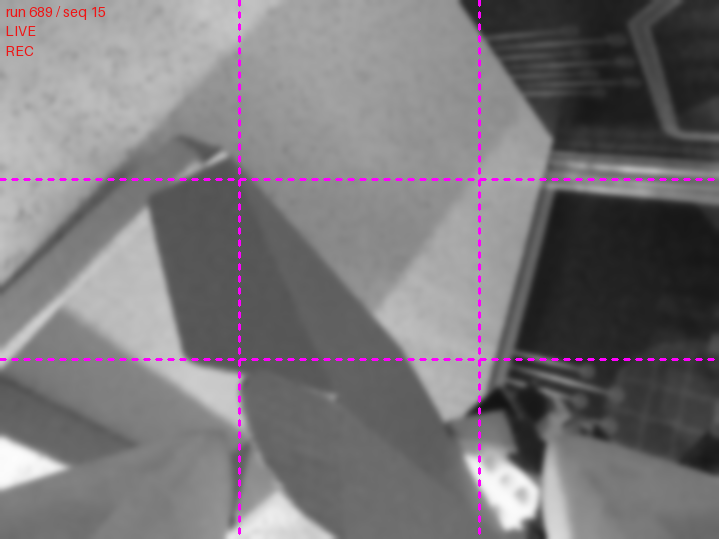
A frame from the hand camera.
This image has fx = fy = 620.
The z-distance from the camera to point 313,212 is 452 mm.
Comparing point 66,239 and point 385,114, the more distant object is point 385,114.
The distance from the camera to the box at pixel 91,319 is 314 mm.
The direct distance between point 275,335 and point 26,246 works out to 172 mm.
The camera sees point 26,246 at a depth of 297 mm.
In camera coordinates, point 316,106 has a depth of 434 mm.
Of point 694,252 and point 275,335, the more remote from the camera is point 694,252.
